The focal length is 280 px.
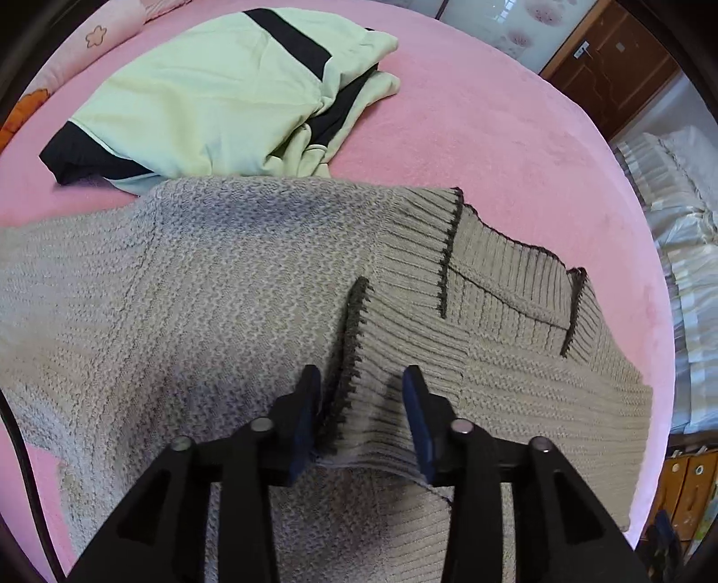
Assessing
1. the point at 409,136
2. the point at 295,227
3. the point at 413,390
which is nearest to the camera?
the point at 413,390

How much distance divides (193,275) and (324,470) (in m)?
0.114

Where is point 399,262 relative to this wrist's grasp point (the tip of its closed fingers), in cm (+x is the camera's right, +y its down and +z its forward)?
(2.2, -5.7, 1.4)

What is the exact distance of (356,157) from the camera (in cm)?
18.6

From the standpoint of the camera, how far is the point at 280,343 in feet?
0.389

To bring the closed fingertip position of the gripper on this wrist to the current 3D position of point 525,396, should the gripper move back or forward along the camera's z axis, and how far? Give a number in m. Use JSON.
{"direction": "forward", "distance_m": 0.030}

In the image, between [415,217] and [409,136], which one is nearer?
[415,217]

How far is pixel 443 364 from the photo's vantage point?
0.472ft

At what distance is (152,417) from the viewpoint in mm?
96

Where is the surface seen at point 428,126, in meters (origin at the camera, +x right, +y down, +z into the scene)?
(0.069, -0.174, 0.225)

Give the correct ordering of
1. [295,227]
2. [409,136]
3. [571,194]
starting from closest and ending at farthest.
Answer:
1. [295,227]
2. [409,136]
3. [571,194]

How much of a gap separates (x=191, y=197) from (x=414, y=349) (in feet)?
0.469

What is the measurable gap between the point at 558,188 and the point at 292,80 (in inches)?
12.77

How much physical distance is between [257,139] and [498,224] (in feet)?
0.613

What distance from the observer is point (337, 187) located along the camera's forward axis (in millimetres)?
134

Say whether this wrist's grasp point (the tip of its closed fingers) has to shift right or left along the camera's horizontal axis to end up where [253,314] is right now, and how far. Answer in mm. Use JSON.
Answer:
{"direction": "left", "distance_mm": 49}

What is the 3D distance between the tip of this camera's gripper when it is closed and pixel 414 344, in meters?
0.033

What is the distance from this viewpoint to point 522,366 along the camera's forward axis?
16.7cm

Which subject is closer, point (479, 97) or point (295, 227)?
point (295, 227)

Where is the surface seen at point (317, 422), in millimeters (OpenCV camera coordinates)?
(-16, 48, 103)

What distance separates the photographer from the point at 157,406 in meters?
0.099

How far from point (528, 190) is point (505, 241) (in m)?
0.105

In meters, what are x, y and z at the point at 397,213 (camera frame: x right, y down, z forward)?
(0.021, -0.049, 0.145)

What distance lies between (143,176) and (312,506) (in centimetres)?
20.8

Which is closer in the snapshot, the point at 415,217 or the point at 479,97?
the point at 415,217

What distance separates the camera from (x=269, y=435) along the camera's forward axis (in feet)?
0.235

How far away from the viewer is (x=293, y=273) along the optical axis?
0.132 meters
